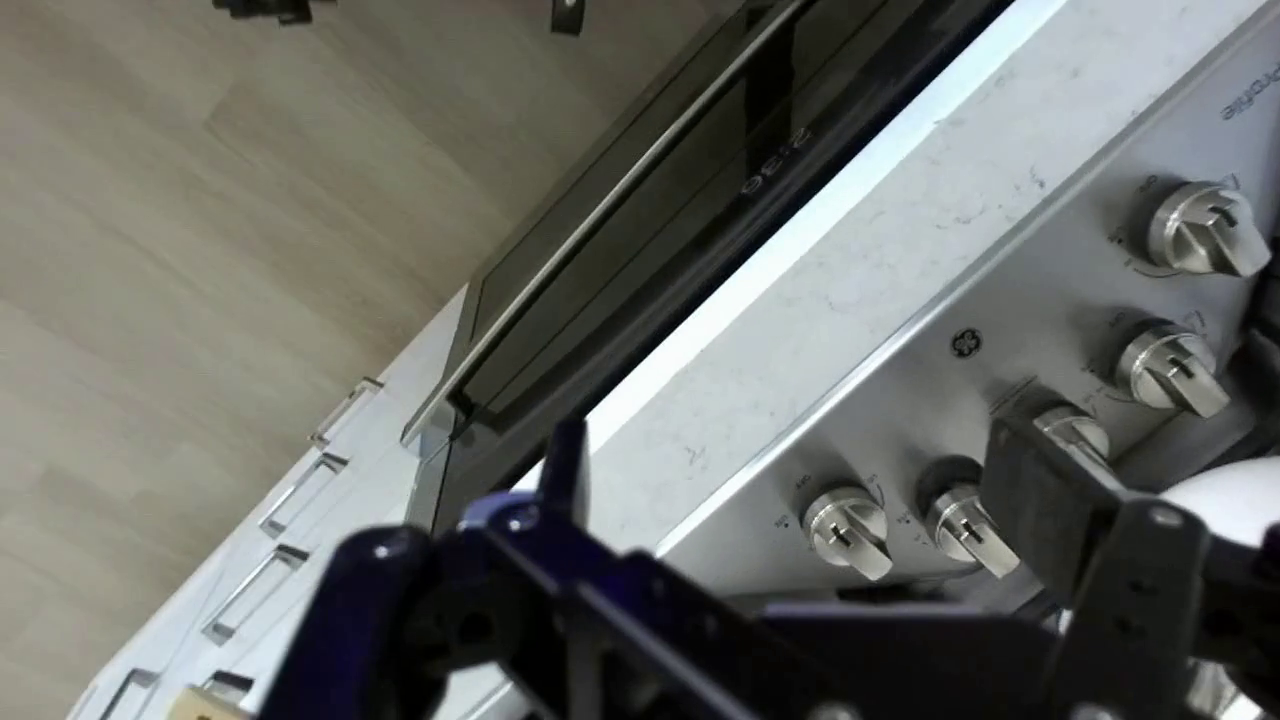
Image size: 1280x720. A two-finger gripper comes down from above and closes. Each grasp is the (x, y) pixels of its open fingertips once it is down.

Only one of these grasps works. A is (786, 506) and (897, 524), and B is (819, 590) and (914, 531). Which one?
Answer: A

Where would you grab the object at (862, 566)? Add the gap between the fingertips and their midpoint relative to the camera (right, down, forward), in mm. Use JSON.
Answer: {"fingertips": [[788, 542], [891, 488]], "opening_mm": 64, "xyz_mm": [108, 86, 408]}

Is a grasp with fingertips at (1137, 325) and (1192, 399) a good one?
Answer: Yes

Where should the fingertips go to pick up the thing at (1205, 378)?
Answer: [[1115, 326], [1181, 422]]

